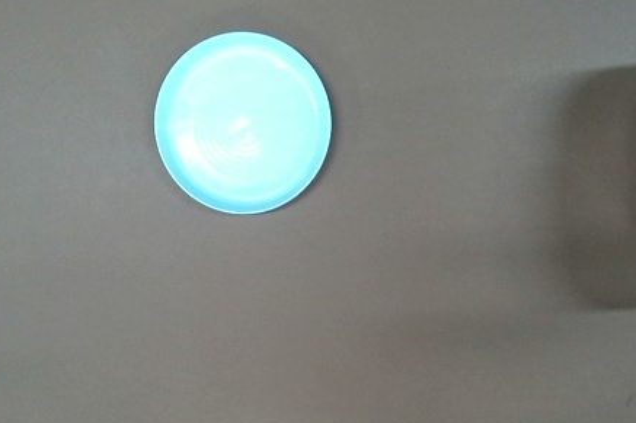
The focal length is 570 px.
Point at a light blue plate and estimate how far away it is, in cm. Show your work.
Position in the image: (243, 118)
Edges: (243, 32), (243, 212)
Size in pixels = 212 - 32 = 180 px
Real size ≈ 18.4 cm
Distance = focal length * real size / size in pixels = 570 * 18.4 / 180 = 58.3 cm
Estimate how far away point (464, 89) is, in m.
0.590
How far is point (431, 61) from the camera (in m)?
0.587
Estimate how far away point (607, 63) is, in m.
0.581
